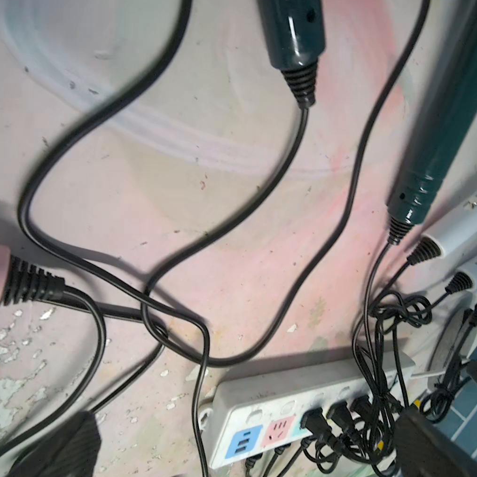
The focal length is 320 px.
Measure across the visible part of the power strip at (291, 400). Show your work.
True span ~ 18.5 cm
Edge pixels: (203, 431), (361, 376)
Apparent span = sqrt((361 - 203)**2 + (431 - 376)**2) = 167 px
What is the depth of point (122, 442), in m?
0.271
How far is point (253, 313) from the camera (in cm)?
28.1
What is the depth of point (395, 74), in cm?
24.3
